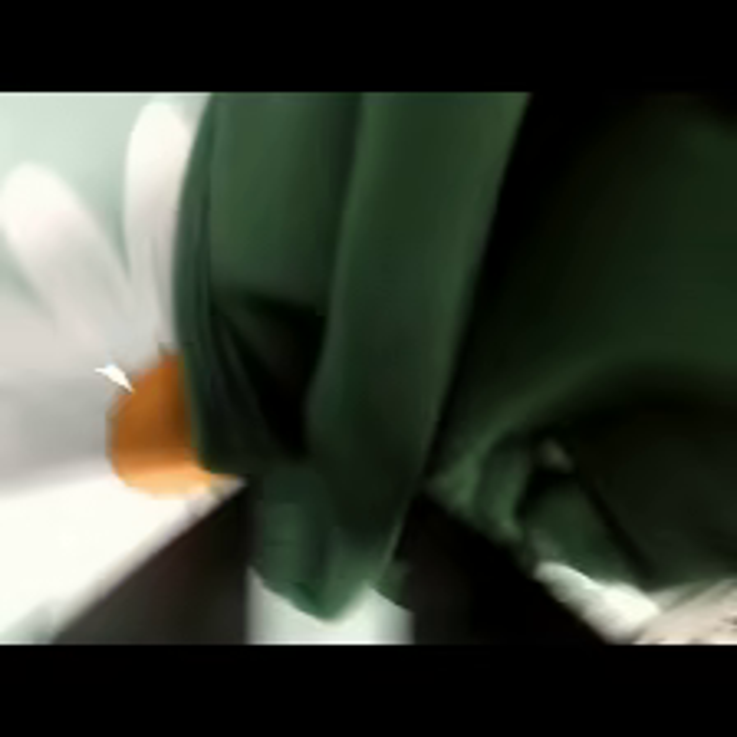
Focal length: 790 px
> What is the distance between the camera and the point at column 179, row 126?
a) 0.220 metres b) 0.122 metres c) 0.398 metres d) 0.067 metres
b
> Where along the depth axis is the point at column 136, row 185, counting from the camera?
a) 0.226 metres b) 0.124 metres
b
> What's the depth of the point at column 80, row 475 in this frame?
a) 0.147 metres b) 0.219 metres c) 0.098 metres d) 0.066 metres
a
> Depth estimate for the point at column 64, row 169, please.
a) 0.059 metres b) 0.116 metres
b
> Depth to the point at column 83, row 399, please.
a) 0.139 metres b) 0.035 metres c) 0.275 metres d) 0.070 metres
a
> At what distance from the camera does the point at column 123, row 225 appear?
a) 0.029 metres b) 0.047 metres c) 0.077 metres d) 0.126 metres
d
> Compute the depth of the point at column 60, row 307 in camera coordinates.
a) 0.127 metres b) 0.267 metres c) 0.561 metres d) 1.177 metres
a
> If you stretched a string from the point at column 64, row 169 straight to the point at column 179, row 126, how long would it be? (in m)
0.019 metres
